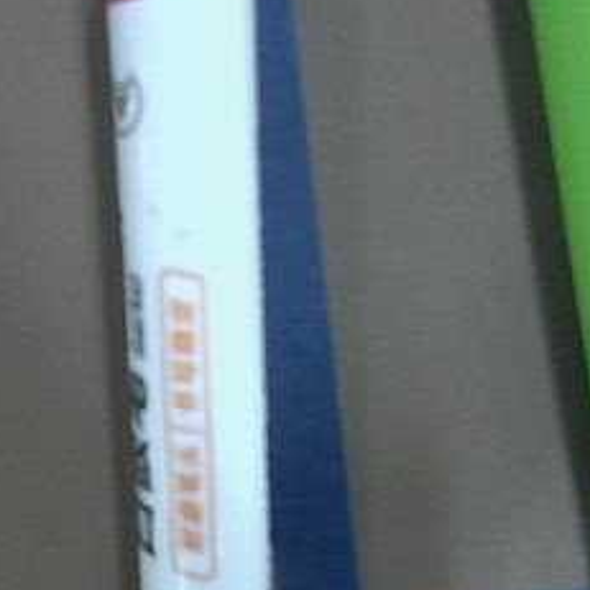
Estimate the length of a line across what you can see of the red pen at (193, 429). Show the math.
Physical span ~ 1.5 cm
Edge pixels: (132, 432), (267, 427)
Span in pixels = sqrt((267 - 132)**2 + (432 - 427)**2) = 135 px
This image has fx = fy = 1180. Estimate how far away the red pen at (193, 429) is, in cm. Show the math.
Depth = focal length * physical span / span in pixels = 1180 * 1.5 / 135 = 13.1 cm
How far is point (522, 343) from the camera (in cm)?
14.2
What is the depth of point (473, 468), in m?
0.145
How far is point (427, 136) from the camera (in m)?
0.137
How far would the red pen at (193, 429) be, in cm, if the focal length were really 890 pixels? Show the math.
Depth = focal length * physical span / span in pixels = 890 * 1.5 / 135 = 9.9 cm
